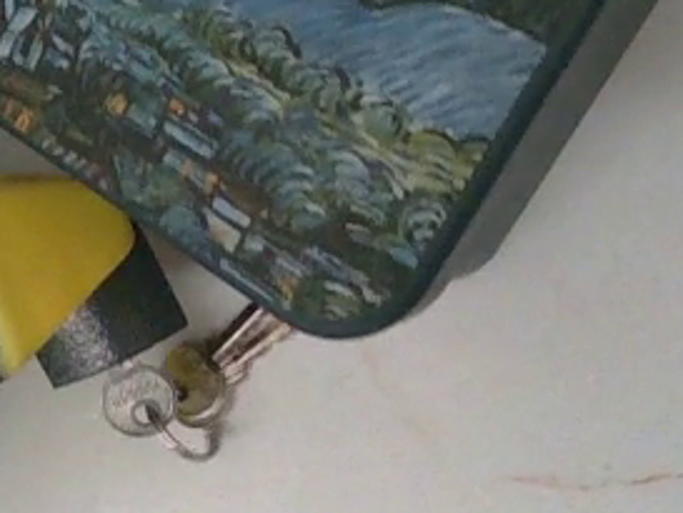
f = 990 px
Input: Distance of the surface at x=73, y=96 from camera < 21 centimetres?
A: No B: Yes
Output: B
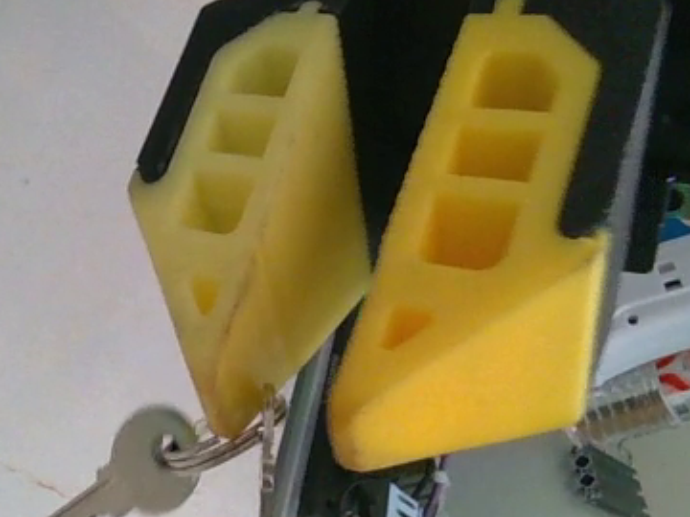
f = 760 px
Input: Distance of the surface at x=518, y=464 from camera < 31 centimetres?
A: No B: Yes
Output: A
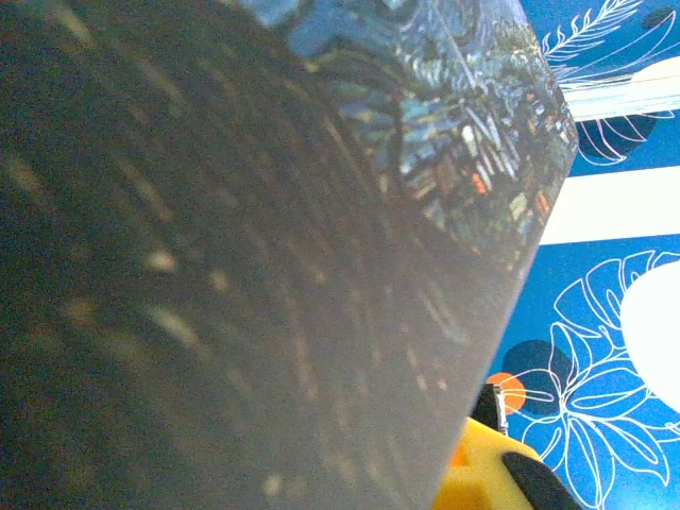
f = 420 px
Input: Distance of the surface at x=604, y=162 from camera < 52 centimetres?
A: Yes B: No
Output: B
